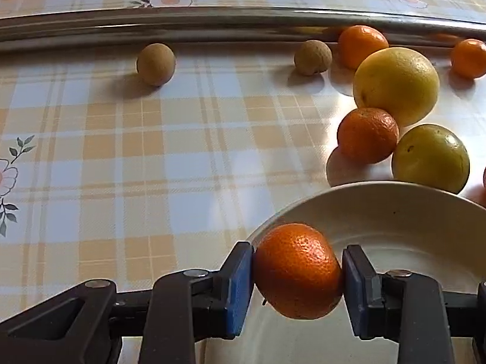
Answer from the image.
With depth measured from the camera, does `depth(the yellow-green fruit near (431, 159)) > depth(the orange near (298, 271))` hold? yes
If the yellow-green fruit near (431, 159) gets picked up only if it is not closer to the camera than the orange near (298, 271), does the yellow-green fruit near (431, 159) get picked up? yes
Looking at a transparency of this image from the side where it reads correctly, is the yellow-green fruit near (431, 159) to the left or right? right
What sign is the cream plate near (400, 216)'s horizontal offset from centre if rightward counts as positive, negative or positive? positive
